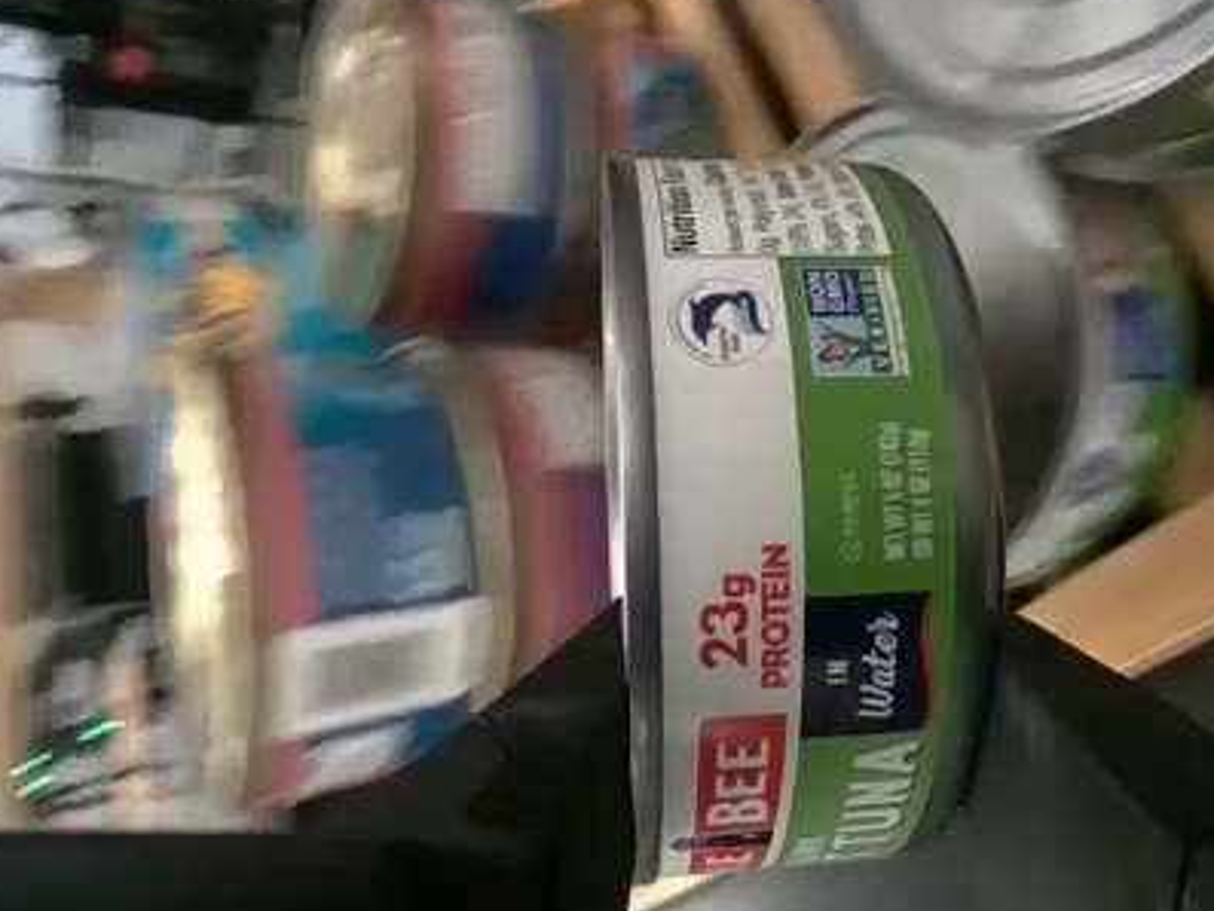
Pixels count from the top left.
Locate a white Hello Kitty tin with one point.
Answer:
There isn't a white Hello Kitty tin in this view.
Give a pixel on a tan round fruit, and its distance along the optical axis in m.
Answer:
I'd need a view that shows the tan round fruit, and this one doesn't.
Find a tin. Give the pixel, then the depth in m.
Answer:
[790, 487], 0.08 m
